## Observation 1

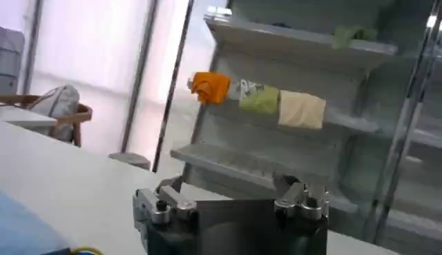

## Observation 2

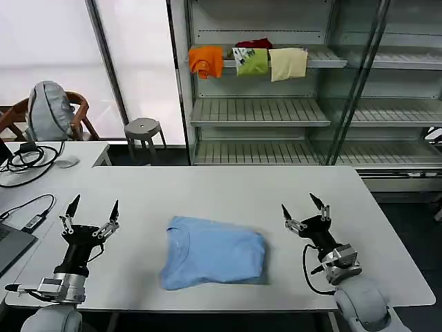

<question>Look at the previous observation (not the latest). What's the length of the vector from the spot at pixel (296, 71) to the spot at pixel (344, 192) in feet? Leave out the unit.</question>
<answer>2.4</answer>
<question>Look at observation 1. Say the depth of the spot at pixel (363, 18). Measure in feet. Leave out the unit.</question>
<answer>4.3</answer>
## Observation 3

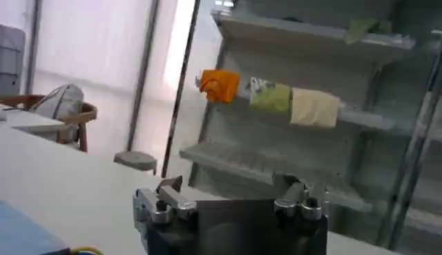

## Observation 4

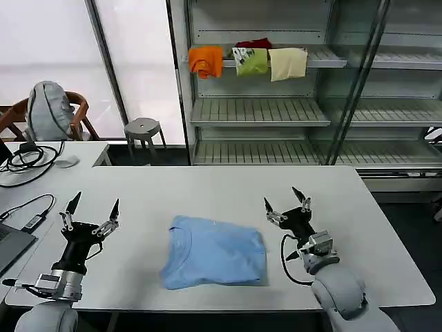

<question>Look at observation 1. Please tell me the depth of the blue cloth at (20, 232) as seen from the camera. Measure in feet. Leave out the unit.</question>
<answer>1.0</answer>
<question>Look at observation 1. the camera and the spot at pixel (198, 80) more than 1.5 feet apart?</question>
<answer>Yes</answer>
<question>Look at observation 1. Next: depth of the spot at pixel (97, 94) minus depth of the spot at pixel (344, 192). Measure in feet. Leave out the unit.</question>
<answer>2.8</answer>
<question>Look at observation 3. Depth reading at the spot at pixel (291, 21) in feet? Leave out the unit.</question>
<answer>3.4</answer>
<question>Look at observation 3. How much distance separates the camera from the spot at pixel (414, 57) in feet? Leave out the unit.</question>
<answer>3.1</answer>
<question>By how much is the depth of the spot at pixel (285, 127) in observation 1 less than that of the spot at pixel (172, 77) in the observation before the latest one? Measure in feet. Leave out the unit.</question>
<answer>1.3</answer>
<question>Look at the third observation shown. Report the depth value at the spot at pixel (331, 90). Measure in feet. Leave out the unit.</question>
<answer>4.4</answer>
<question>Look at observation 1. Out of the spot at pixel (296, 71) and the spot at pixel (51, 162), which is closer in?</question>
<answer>spot at pixel (51, 162)</answer>
